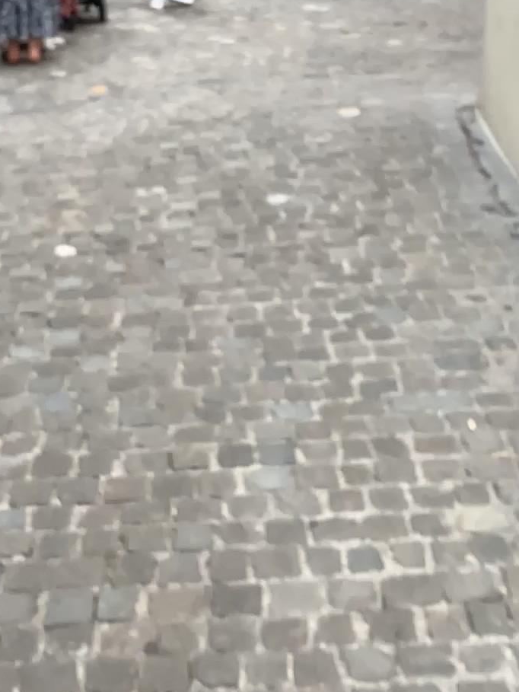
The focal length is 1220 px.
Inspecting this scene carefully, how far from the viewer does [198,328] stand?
3413 millimetres

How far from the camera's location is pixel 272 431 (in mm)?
2865

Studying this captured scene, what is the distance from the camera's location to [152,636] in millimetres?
2187

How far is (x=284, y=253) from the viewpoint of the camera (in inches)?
154

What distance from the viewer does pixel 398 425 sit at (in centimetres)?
288

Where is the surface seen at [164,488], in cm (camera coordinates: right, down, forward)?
(-20, 30, 265)

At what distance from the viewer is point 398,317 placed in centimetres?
345

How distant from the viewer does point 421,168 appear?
4727mm

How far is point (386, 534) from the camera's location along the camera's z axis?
247 cm

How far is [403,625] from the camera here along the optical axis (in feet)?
7.25
